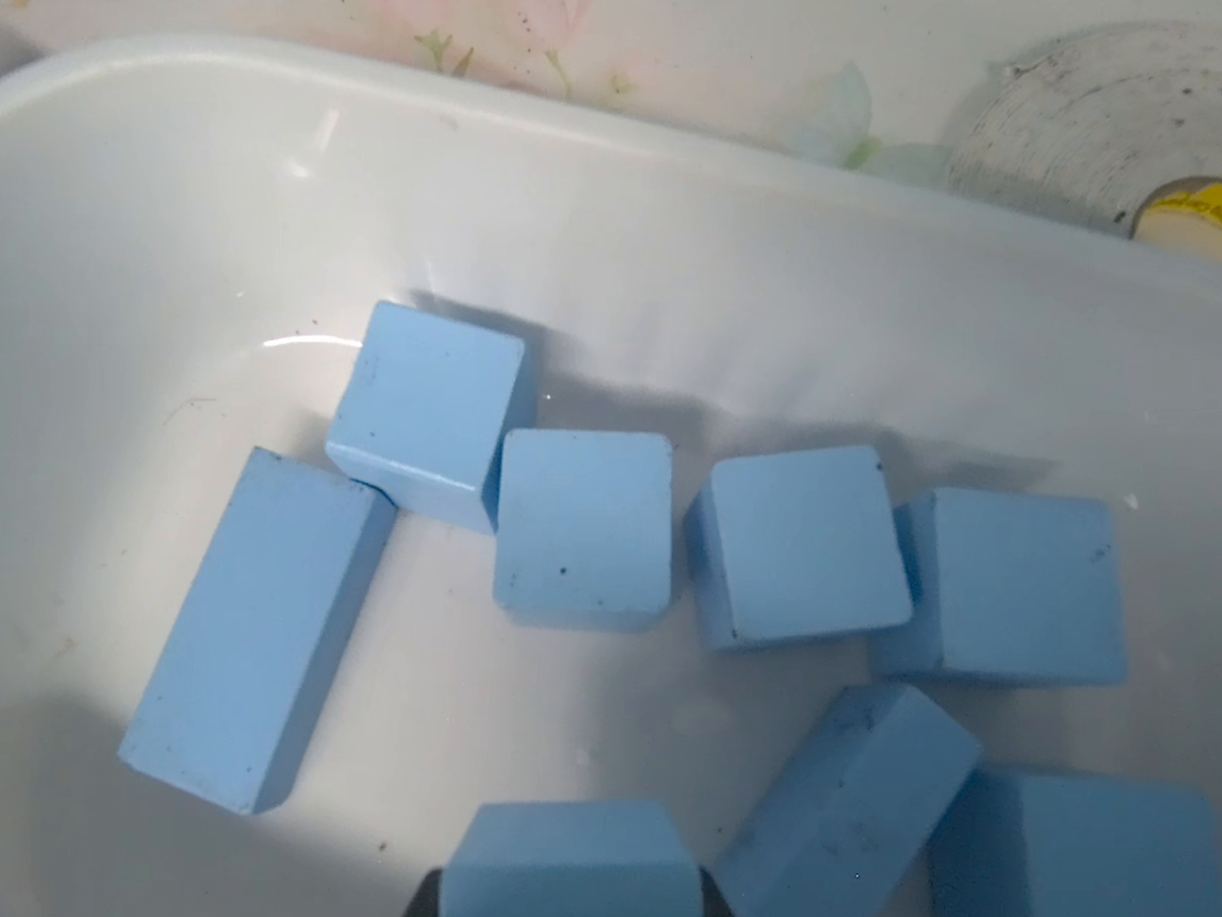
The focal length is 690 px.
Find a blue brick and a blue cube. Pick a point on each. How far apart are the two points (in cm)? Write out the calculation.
Blue brick: at (227, 713), depth ≈ 12.5 cm
Blue cube: at (1073, 865), depth ≈ 10.6 cm
Offset across the image ≈ 14.1 cm
Depth offset = 12.5 - 10.6 = 1.9 cm
Straight-line distance = √(offset across the image² + depth offset²) = √(14.1² + 1.9²) = 14.2 cm
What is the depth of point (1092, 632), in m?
0.114
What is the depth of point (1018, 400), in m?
0.119
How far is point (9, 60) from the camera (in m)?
0.186
